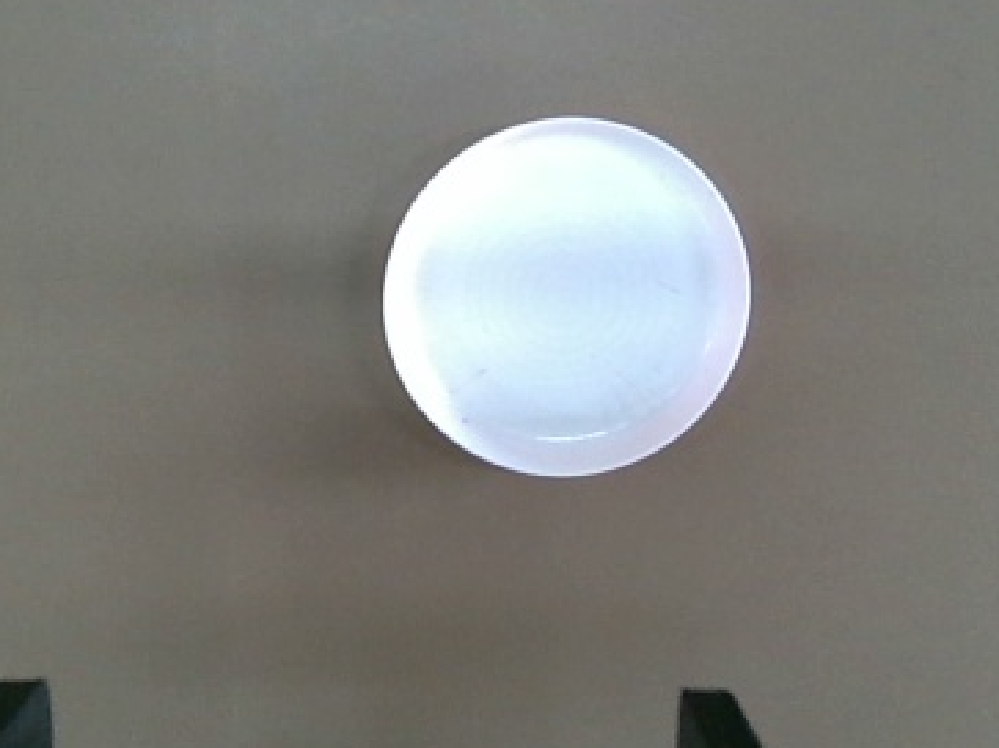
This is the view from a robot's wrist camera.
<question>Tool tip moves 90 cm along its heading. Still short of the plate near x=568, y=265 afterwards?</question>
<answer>no</answer>
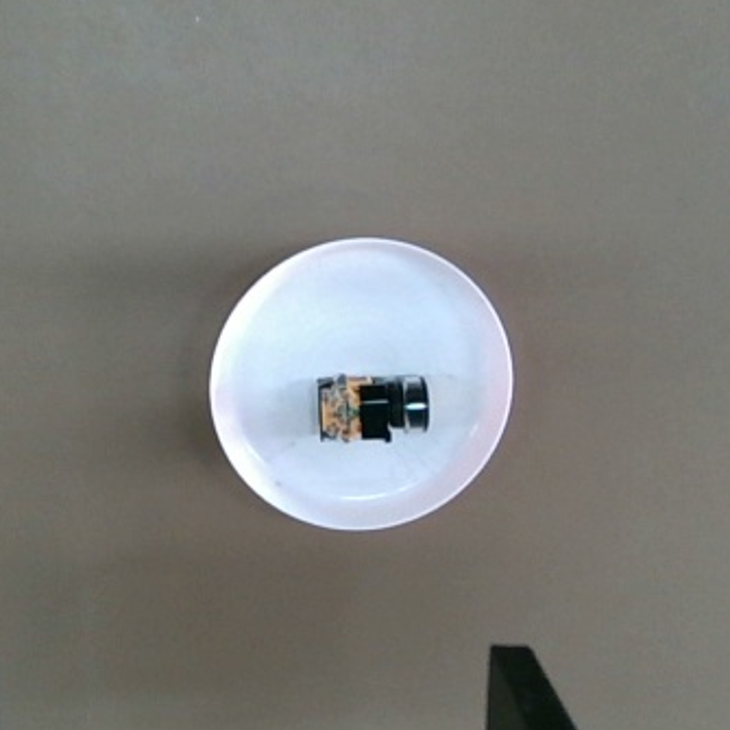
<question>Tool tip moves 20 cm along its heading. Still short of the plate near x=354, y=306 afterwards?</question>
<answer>yes</answer>
